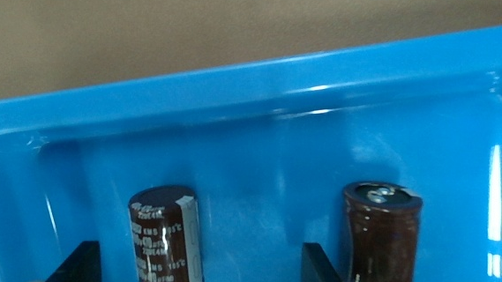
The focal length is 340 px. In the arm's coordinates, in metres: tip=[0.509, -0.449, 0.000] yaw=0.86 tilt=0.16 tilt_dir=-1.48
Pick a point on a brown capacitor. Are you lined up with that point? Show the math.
Brown capacitor: pixel (165, 246)
Where the gripper would land: (201, 260)
Gap right in the picture ≈ -0.011 m
Gap up in the picture ≈ 0.019 m
Picture right, in the arm's axes = (cos(yaw), sin(yaw)) = (cos(0.86), sin(0.86)) = (0.652, 0.758)
Picture up, in the arm's axes = (-sin(yaw), cos(yaw)) = (-0.758, 0.652)
Move = gap right * picture right + gap up * picture up = -0.011 * (0.652, 0.758) + 0.019 * (-0.758, 0.652) = (-0.022, 0.004) m
New position = tip + move = (0.509, -0.449) + (-0.022, 0.004) = (0.487, -0.445) m
Distance to move = sqrt((-0.022)^2 + 0.004^2) = 0.022 m
Lined up (within 0.02 m)? 0.022 >= 0.02, so no
